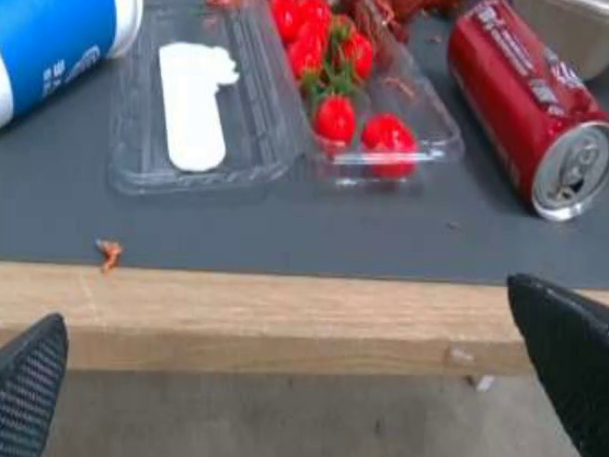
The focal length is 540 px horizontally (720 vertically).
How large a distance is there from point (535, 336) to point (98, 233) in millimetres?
212

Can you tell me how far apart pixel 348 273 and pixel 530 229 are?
5.11 inches

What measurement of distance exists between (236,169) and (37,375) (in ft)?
0.707

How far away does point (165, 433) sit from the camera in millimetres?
969

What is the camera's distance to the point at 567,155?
1.108 feet

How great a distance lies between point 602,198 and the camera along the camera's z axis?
1.258 feet

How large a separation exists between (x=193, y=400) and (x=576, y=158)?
84.0 centimetres

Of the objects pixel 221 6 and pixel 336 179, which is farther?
pixel 221 6

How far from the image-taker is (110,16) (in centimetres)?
32.6

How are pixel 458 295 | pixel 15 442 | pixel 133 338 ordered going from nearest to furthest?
1. pixel 15 442
2. pixel 133 338
3. pixel 458 295

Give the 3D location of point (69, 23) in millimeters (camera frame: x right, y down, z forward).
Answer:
(-137, -90, 303)

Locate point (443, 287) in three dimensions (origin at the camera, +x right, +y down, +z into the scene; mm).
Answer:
(71, 24, 292)

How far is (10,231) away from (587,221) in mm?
342

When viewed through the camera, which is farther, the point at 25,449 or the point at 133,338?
the point at 133,338

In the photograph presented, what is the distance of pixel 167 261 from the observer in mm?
261

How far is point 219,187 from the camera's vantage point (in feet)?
0.971

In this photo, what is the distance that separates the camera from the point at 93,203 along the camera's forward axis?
27.7 cm

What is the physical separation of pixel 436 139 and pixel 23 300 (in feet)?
0.813

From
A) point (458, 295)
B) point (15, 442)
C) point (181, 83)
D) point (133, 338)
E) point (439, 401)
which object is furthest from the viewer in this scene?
point (439, 401)

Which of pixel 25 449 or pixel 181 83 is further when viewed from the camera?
pixel 181 83

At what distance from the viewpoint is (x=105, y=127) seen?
1.055 feet

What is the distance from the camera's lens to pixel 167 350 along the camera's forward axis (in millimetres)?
240

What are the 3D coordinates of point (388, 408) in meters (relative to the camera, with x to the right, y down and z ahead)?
(0.177, 0.294, 1.173)
